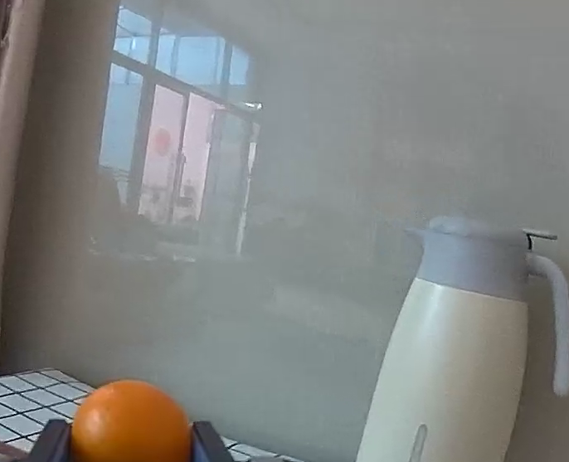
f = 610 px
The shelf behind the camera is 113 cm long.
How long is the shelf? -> 113 cm
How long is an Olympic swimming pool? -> 50 metres
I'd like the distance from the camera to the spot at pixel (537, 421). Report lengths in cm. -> 56.0 centimeters
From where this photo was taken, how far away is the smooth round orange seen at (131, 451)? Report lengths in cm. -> 12.2 centimeters
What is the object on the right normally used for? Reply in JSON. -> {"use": "holding and pouring drinks or water"}
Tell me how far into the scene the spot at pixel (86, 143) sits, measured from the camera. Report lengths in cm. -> 78.8 centimeters
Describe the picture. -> An orange sits between the gripper's jaws, with a cream and grey jug to the right and a window reflected in the shiny wall behind.
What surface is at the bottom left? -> It is a white surface with a grid of dark lines.
